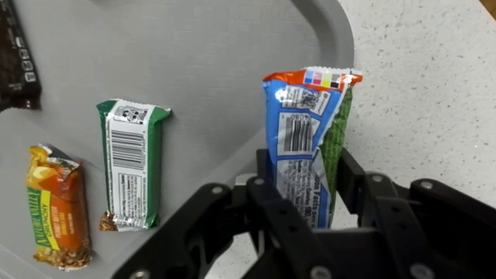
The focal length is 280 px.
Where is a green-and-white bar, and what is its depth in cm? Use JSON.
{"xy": [131, 162], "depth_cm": 22.7}
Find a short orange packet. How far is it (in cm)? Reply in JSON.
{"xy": [58, 209], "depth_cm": 24.5}
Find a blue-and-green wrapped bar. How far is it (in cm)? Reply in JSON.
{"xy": [298, 128], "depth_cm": 14.0}
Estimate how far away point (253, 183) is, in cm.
12.3
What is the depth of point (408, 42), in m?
0.203
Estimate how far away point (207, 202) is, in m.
0.111
